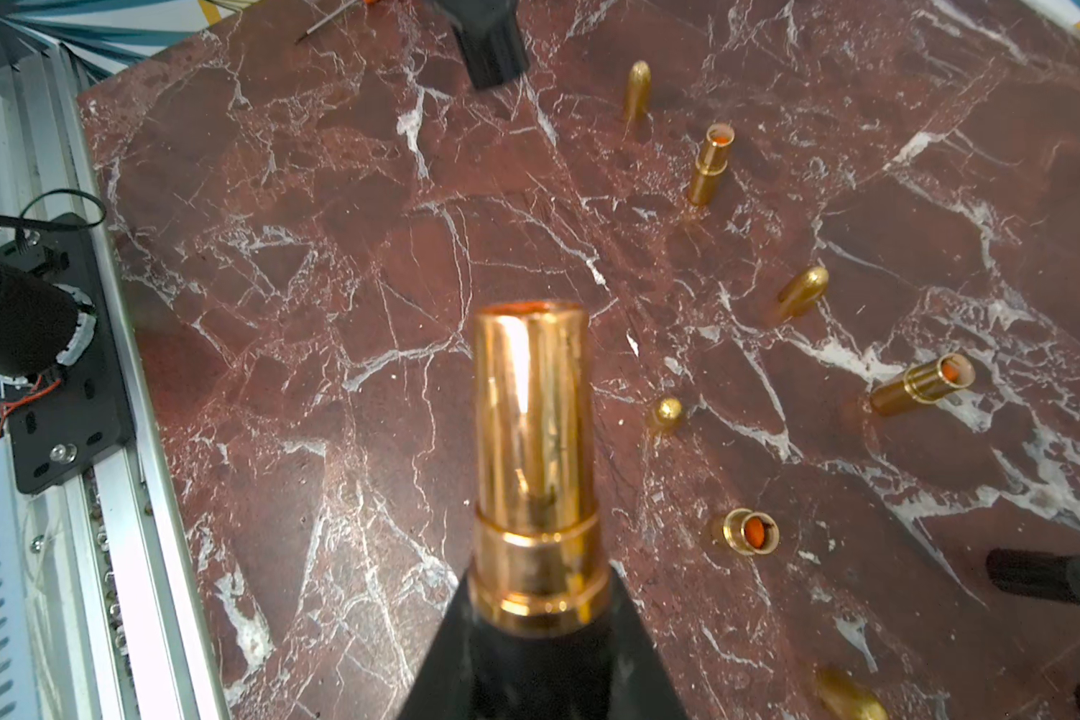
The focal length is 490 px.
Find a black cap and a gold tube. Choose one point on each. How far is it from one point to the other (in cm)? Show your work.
Black cap: pixel (1025, 573), depth ≈ 23.3 cm
Gold tube: pixel (929, 381), depth ≈ 24.2 cm
Gap across the image ≈ 9.4 cm
Depth gap = 24.2 - 23.3 = 0.9 cm
Total distance = √(gap across the image² + depth gap²) = √(9.4² + 0.9²) = 9.4 cm
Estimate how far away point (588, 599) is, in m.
0.064
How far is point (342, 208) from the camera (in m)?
0.376
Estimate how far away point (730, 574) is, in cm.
26.4
